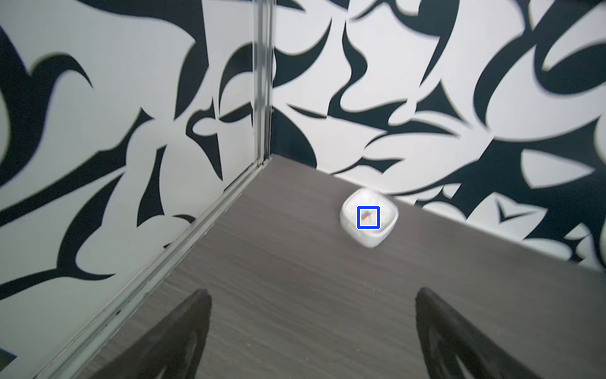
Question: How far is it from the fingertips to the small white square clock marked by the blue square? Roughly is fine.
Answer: 32 cm

